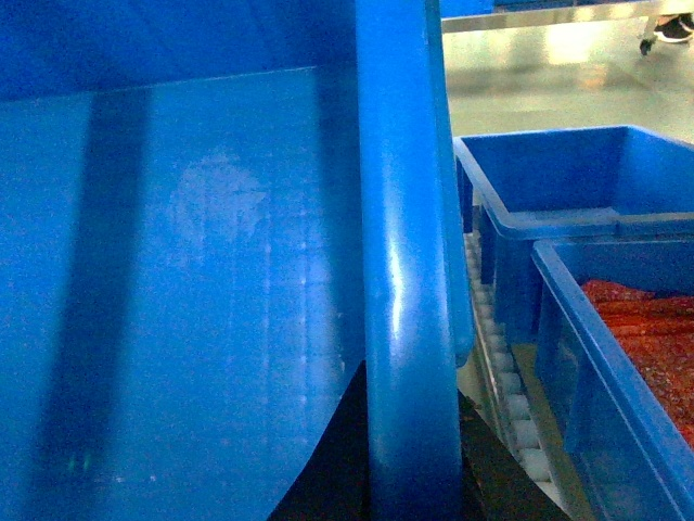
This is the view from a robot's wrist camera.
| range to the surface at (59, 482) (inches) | 9.3 |
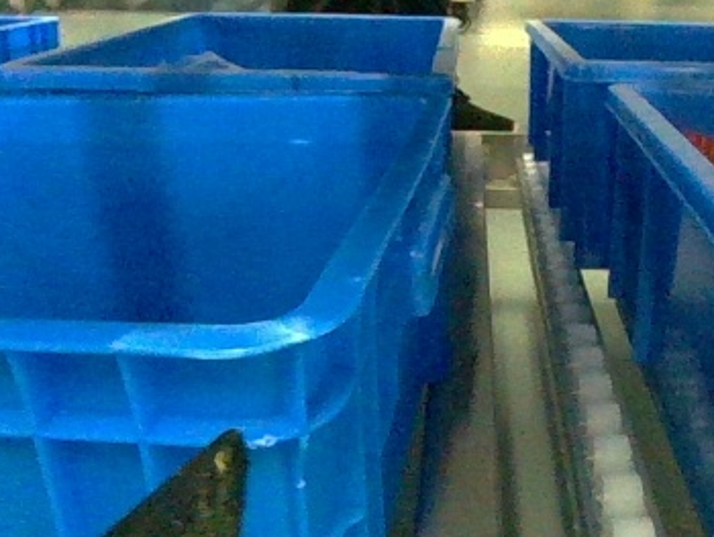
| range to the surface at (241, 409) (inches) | 8.2 |
